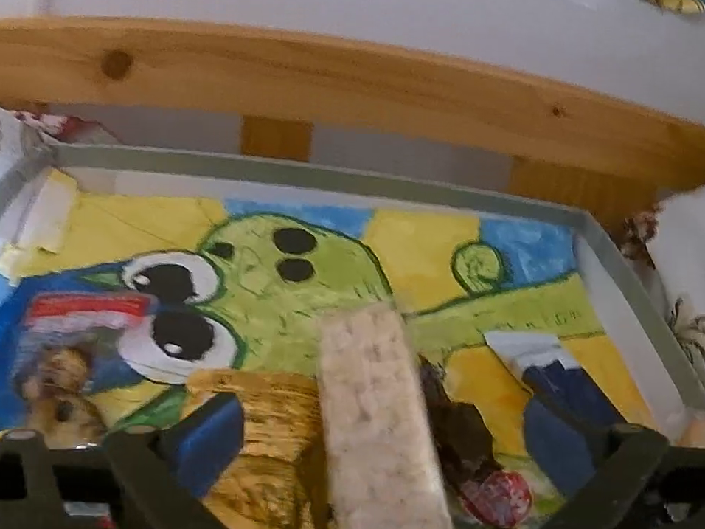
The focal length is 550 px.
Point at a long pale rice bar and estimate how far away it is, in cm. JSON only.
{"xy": [371, 376], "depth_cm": 20.2}
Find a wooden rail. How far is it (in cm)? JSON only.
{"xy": [306, 67], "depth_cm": 31.3}
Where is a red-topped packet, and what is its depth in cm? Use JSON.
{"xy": [78, 355], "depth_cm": 19.3}
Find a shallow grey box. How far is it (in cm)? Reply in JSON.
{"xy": [306, 173], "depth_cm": 31.4}
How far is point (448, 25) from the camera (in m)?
0.374
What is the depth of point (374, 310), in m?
0.230
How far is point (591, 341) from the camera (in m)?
0.293
